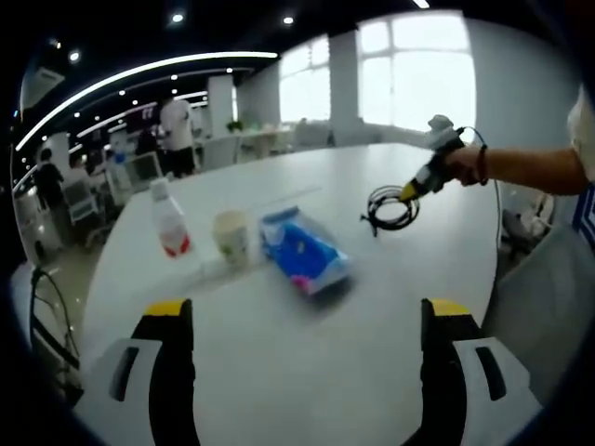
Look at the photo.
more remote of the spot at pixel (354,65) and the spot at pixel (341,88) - The spot at pixel (341,88)
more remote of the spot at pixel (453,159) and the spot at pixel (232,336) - The spot at pixel (453,159)
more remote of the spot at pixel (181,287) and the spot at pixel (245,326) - The spot at pixel (181,287)
